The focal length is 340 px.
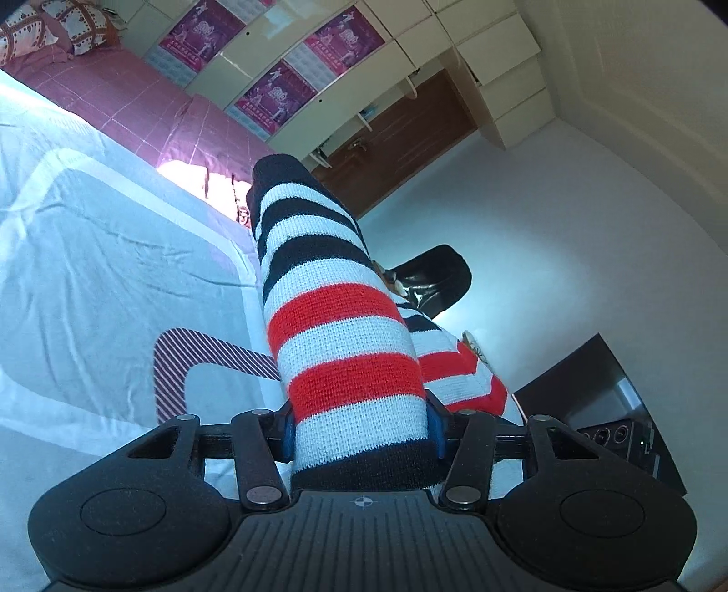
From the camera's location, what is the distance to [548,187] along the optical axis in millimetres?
2581

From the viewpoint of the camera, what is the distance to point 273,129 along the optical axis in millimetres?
2184

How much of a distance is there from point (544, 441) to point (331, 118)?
2.681 meters

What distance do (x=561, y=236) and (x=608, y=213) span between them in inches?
19.46

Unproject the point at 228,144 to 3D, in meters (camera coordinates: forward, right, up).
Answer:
(1.258, -0.584, 0.733)

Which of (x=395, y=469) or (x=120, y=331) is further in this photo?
(x=120, y=331)

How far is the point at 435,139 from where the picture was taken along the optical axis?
3.144 m

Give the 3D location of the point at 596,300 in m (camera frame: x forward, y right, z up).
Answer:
(2.089, 1.686, 0.106)

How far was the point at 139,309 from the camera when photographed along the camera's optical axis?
0.201 meters

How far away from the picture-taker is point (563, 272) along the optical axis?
2.309 metres

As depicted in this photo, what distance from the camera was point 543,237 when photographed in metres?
2.486

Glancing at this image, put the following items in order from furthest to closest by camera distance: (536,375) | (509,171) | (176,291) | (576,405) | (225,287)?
(509,171) > (536,375) > (576,405) > (225,287) > (176,291)

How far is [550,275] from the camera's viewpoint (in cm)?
236.2

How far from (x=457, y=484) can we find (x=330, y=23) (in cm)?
254.9

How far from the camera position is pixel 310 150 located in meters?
2.434

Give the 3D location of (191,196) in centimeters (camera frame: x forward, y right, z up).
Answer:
(34.0, -19.8, 13.6)

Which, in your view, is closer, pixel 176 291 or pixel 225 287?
pixel 176 291

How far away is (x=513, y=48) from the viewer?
200.2 cm

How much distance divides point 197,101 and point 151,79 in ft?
0.922

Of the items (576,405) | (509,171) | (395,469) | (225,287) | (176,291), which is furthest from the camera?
(509,171)

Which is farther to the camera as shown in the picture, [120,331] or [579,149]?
[579,149]

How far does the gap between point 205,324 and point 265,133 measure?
7.978ft

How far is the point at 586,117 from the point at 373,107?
1.997 m
